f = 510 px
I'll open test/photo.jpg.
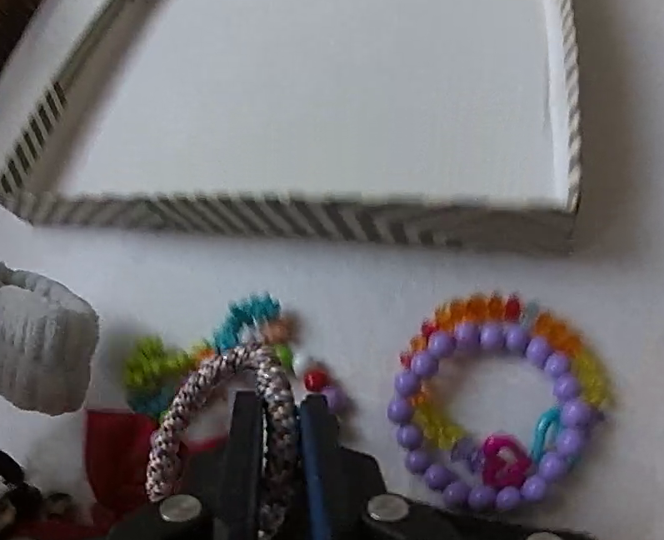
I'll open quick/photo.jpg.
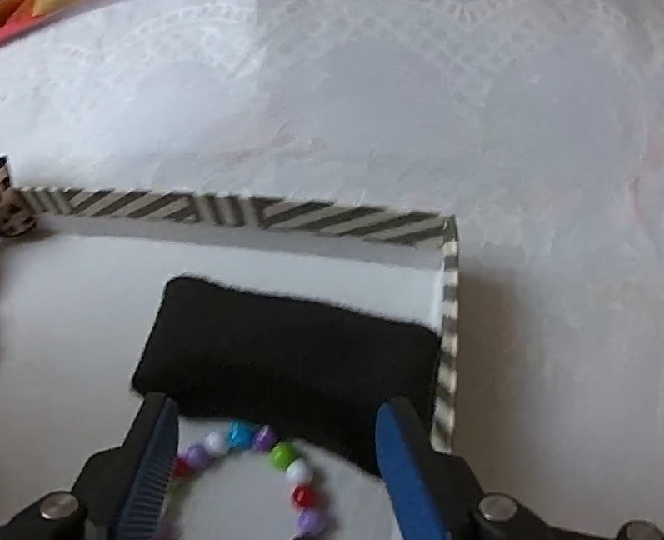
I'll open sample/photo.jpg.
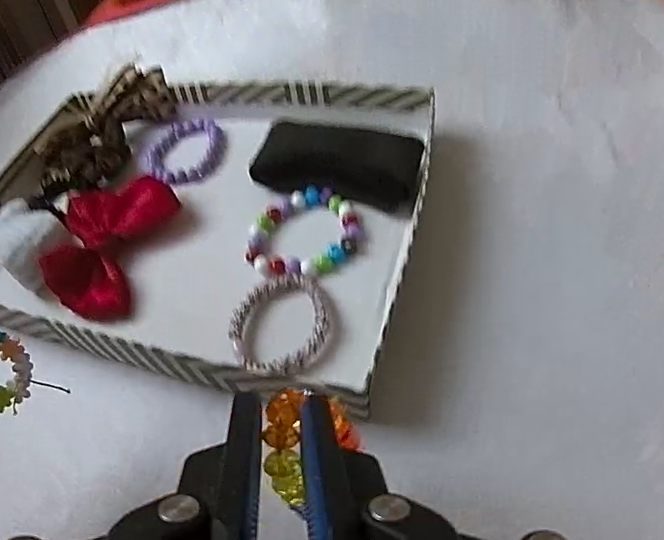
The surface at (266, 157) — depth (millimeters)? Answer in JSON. {"result_mm": 328}
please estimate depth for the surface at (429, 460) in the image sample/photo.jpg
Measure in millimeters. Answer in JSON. {"result_mm": 219}
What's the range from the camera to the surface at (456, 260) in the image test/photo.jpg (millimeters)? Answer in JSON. {"result_mm": 195}
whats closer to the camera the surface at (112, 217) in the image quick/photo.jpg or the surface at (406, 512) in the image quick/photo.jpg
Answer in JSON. {"result": "surface at (406, 512) in the image quick/photo.jpg"}
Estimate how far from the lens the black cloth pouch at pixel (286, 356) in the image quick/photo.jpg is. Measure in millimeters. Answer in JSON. {"result_mm": 175}
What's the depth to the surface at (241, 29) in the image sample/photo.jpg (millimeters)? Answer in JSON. {"result_mm": 427}
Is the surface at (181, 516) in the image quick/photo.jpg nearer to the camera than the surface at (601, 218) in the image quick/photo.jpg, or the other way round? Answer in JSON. {"result": "surface at (181, 516) in the image quick/photo.jpg"}
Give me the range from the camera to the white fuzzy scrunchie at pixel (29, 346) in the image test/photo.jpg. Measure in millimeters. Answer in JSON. {"result_mm": 175}
